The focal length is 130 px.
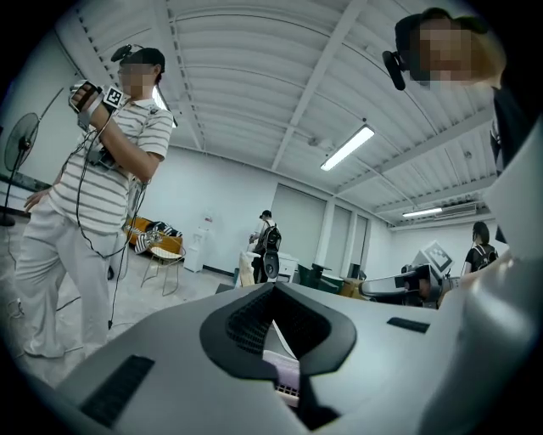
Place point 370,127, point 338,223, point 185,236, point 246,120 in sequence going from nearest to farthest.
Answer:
point 370,127, point 246,120, point 185,236, point 338,223

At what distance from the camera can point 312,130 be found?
1.85 m

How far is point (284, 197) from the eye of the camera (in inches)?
127.81

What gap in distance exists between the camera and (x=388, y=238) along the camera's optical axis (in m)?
3.75

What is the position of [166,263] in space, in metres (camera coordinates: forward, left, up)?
(1.979, 1.969, -0.829)

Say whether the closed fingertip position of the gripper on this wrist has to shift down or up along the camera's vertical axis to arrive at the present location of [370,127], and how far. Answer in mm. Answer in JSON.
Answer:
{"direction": "up", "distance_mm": 1246}

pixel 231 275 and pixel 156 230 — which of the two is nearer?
pixel 156 230

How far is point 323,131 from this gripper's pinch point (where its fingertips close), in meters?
2.43

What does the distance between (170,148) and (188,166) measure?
32.97 inches

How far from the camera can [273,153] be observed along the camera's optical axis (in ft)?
8.96

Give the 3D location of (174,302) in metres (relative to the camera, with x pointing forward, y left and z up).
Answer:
(1.145, 1.132, -0.976)

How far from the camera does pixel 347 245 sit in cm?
346.0

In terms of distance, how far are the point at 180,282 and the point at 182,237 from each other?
1.20 meters

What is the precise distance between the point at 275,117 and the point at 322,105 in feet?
2.60

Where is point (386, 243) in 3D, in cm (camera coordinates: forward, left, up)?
(369.9, -423.3, -84.7)

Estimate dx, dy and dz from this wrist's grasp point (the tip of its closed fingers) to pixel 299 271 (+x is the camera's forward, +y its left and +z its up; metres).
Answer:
(2.727, -0.661, -1.143)

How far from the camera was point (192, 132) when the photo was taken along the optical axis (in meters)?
2.15

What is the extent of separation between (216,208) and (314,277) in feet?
8.88

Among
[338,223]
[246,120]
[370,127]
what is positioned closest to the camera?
[370,127]

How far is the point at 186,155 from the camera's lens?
2.72 m

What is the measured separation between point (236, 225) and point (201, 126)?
2.36 metres

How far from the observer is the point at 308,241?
3.26 m

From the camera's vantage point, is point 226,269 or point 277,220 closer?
point 226,269

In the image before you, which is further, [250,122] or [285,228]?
[285,228]

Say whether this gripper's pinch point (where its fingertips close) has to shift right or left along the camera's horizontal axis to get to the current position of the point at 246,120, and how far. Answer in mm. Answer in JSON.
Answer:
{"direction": "left", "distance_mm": 440}

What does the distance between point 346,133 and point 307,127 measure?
65.4 centimetres

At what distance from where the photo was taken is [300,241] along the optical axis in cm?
320.7
